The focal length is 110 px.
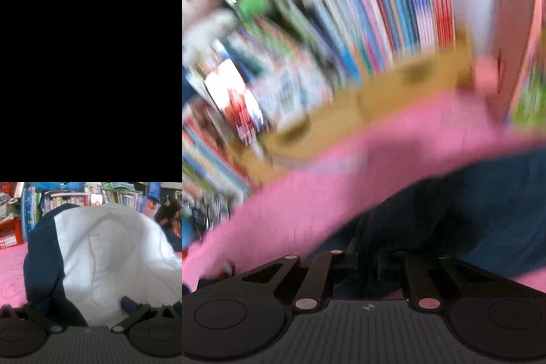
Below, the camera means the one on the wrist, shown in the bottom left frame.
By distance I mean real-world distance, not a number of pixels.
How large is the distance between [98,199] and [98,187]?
9.5 centimetres

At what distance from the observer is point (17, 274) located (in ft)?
0.67

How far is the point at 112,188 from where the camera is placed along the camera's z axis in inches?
20.38

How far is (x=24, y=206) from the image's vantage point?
13.55 inches

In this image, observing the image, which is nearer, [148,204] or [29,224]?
[29,224]

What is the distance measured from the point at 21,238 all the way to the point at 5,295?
36.3 centimetres

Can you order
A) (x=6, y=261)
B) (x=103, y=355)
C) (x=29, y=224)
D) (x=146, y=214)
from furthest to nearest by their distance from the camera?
(x=146, y=214) > (x=29, y=224) > (x=6, y=261) > (x=103, y=355)

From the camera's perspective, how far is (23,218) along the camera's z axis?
368mm

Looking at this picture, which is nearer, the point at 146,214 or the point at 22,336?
the point at 22,336

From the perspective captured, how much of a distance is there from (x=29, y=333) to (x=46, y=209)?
0.54 metres

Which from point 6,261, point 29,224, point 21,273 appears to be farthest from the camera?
point 29,224

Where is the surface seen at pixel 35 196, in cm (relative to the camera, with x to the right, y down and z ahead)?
(-25.8, -35.6, 34.4)

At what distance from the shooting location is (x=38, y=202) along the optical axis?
0.38 meters

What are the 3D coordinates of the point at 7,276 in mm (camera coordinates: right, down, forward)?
(-200, 8, 196)

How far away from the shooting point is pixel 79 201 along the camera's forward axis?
46.5 cm

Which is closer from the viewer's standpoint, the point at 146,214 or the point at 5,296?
the point at 5,296

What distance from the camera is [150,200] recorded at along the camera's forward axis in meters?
0.57

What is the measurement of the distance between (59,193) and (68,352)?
0.58 m

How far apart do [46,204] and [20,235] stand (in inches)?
7.77

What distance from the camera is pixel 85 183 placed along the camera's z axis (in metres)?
0.45

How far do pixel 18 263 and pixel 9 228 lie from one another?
26.5 cm

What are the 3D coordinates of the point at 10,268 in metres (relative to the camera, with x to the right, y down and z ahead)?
(-0.217, -0.010, 0.224)

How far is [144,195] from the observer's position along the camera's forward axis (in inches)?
22.30
